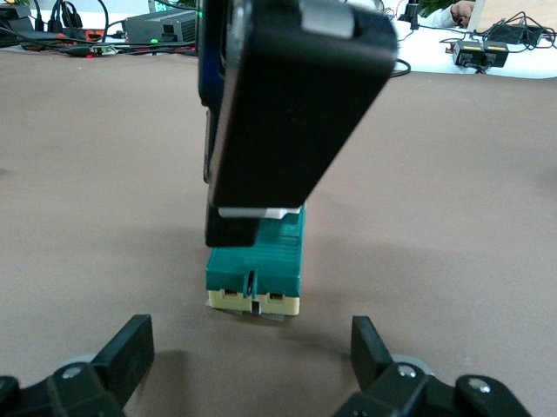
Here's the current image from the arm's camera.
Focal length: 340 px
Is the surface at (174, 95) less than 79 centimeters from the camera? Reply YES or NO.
YES
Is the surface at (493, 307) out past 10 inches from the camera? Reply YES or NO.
NO
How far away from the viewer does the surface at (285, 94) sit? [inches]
2.7 inches
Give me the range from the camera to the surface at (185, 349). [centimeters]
15.0 centimeters
